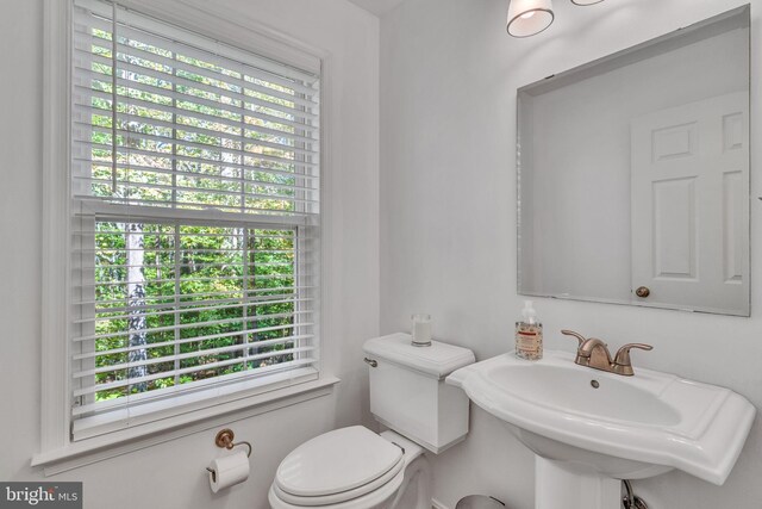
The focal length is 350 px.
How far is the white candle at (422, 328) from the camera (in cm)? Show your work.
Edge pixels: (421, 314), (421, 346)
Physical size ≈ 13.7 cm
Apparent size = 346 - 314 = 32 px
Depth = focal length · physical size / apparent size = 350 · 13.7 / 32 = 149.8 cm
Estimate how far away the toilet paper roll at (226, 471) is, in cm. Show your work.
Edge pixels: (208, 478), (249, 461)
Physical size ≈ 16.0 cm
Apparent size = √((249 - 208)² + (478 - 461)²) = 44 px
Depth = focal length · physical size / apparent size = 350 · 16.0 / 44 = 127.3 cm
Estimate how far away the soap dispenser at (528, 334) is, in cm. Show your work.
Edge pixels: (528, 300), (528, 360)
Physical size ≈ 19.2 cm
Apparent size = 360 - 300 = 60 px
Depth = focal length · physical size / apparent size = 350 · 19.2 / 60 = 112.0 cm
